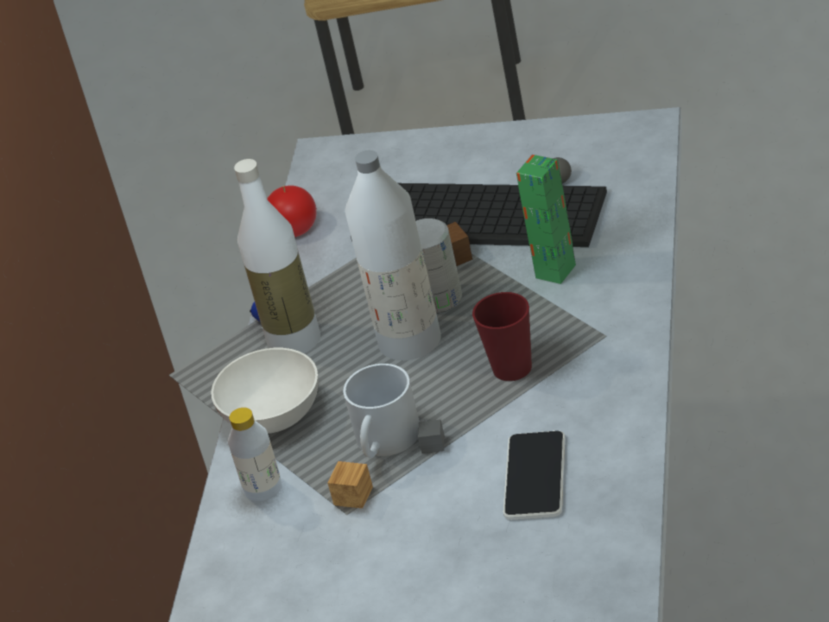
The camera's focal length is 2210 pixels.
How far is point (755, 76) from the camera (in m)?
5.024
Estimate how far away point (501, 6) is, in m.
4.705
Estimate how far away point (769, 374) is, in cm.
423.9
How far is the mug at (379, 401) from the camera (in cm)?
291.4
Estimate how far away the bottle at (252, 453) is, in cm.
276.2
